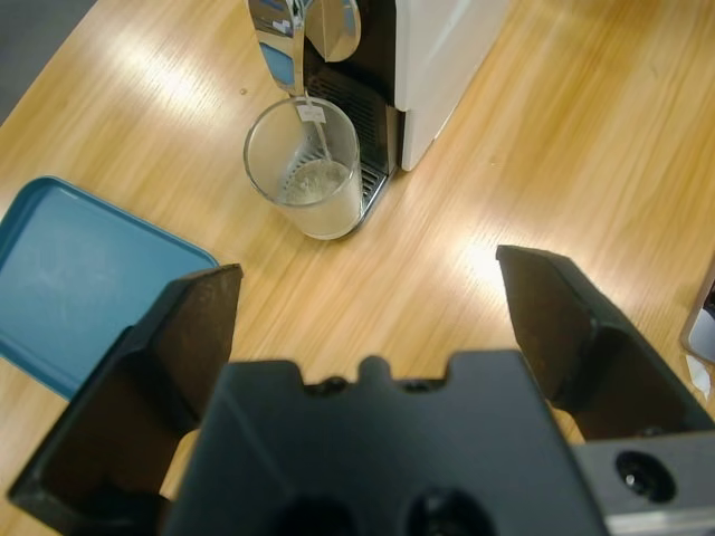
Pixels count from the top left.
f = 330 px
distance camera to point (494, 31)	293 millimeters
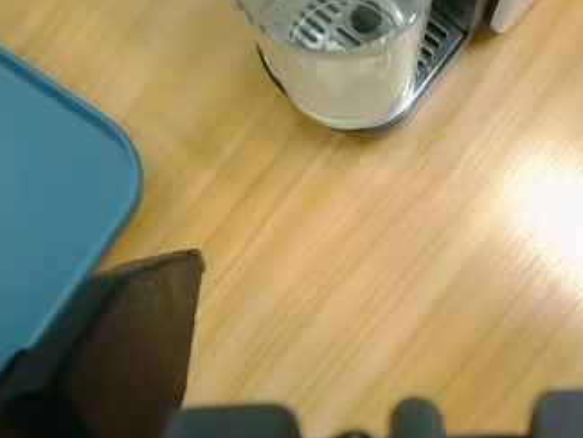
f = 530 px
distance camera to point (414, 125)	282 millimeters
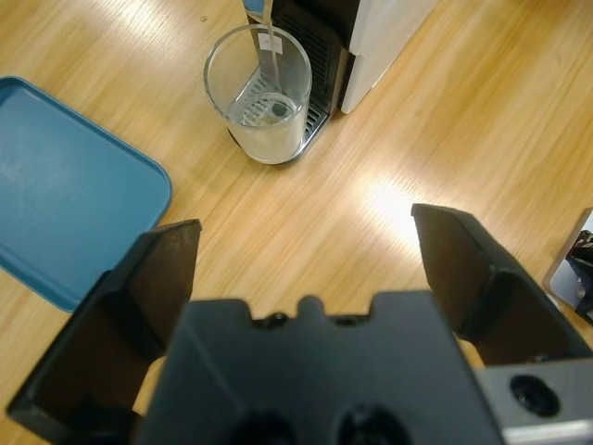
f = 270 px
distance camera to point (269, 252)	285 millimeters
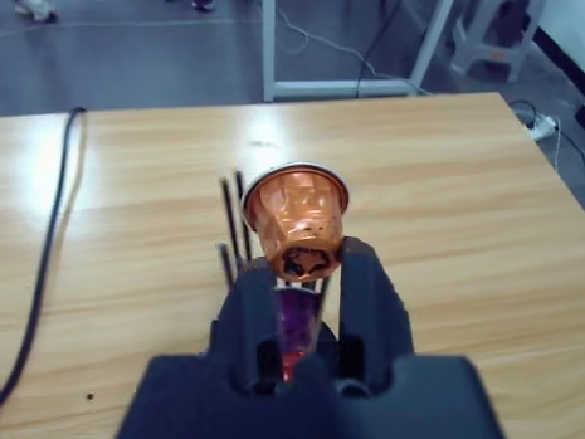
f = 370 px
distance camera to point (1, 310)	324 millimeters
